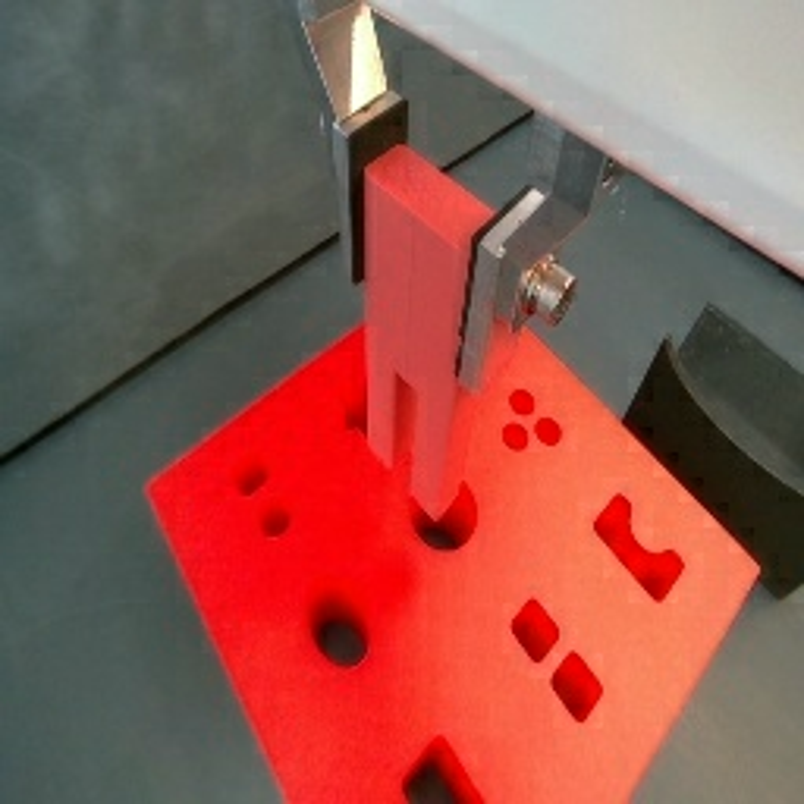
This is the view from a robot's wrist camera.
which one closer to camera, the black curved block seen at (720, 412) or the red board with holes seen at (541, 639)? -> The red board with holes
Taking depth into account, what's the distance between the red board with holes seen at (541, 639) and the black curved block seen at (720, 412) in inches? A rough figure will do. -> 8 inches
